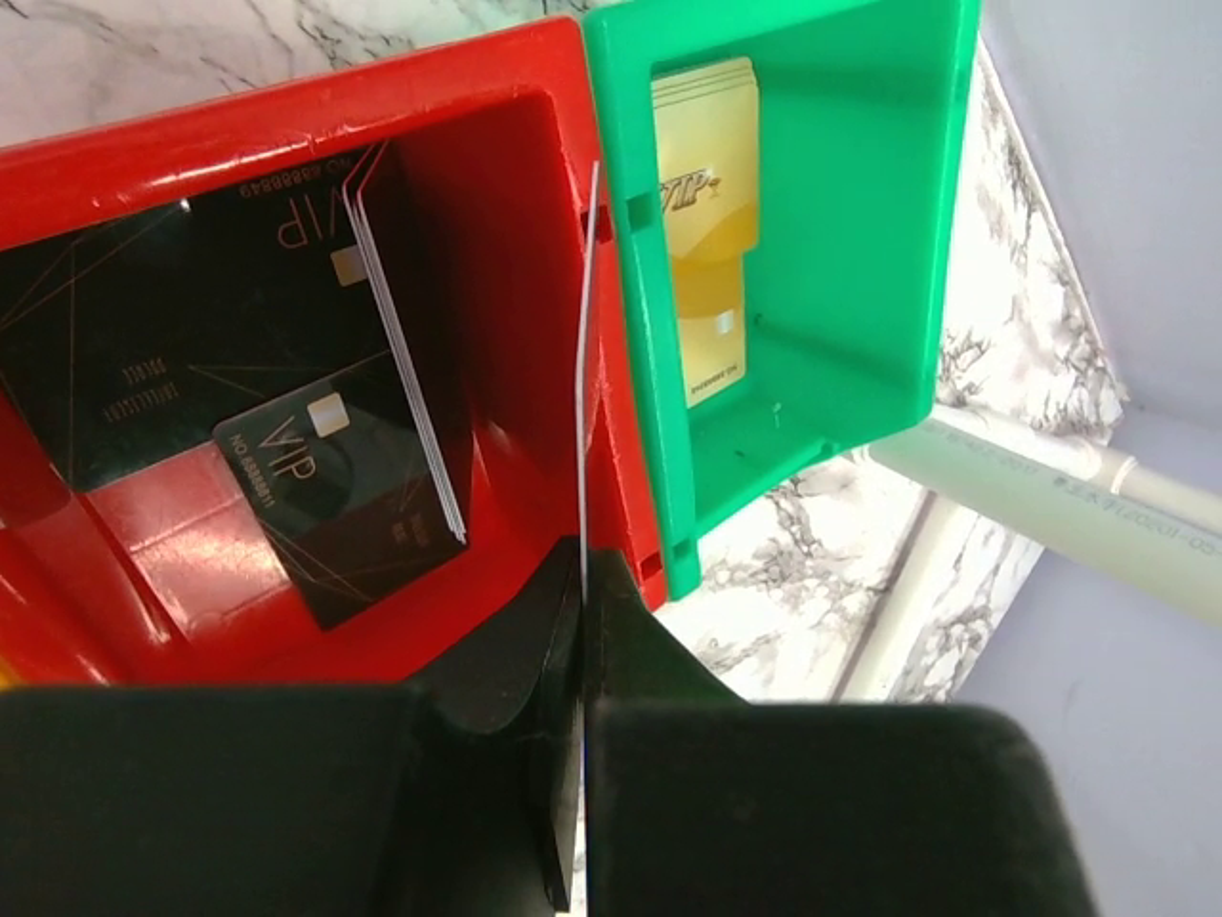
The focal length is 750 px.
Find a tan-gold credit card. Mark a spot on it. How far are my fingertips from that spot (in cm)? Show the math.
Where the fingertips would meet: at (584, 562), depth ~ 14.9 cm
Tan-gold credit card: at (707, 106), depth ~ 22.9 cm
Ahead = object depth - fingertip depth = 22.9 - 14.9 = 8.0 cm
Right of the fingertips ~ 3.4 cm
Down from the fingertips ~ -13.0 cm
Straight-line distance = sqrt(ahead**2 + right**2 + down**2) = sqrt(8.0**2 + 3.4**2 + (-13.0)**2) = 15.6 cm
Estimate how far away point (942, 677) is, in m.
0.638
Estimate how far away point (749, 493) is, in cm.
26.9
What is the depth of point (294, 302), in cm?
17.0
